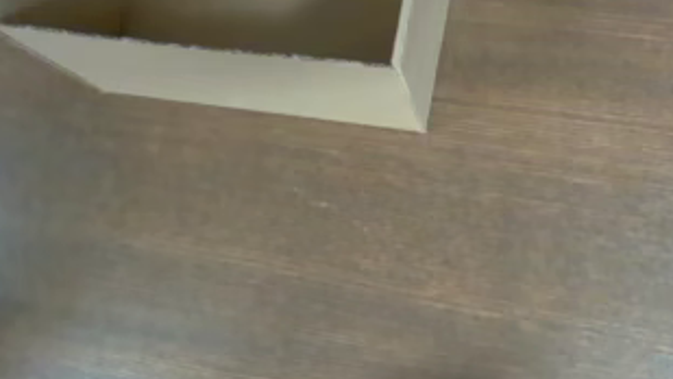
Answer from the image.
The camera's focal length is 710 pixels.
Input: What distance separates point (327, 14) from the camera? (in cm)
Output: 40.2cm
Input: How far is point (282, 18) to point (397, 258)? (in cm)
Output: 15.0cm
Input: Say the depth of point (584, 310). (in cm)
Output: 34.7cm
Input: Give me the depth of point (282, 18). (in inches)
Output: 16.1in
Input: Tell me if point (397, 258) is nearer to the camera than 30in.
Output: Yep
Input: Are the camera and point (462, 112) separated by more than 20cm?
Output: Yep
